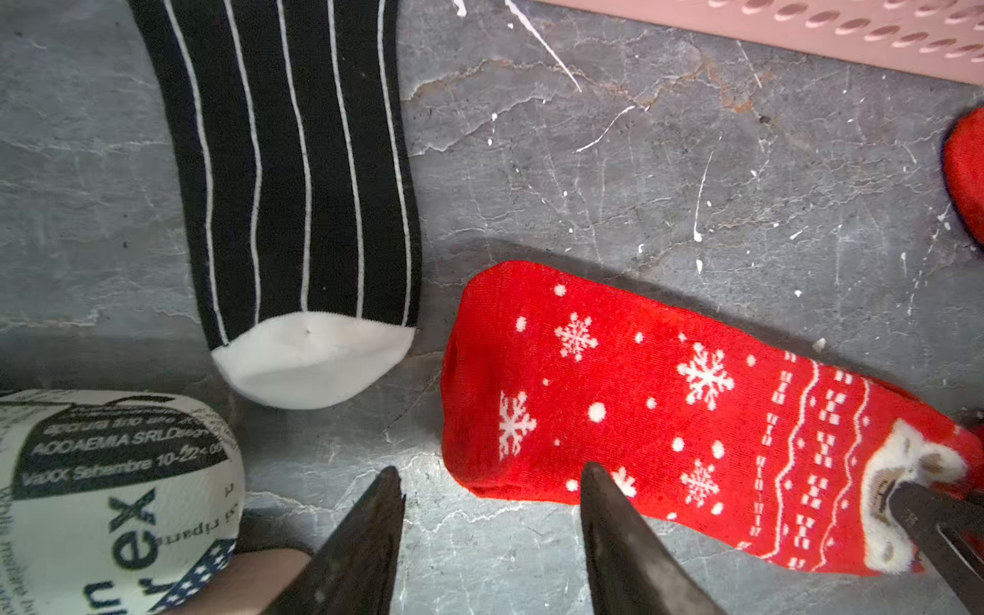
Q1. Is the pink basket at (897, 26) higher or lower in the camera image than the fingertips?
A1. Higher.

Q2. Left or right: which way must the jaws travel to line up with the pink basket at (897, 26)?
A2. Right.

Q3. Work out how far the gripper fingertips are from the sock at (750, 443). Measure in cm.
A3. About 13.0 centimetres.

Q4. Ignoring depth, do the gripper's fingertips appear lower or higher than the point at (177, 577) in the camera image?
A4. Higher.

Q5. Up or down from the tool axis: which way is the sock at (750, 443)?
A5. Down.

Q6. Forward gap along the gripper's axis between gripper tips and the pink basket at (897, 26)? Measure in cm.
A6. About 10.6 centimetres.

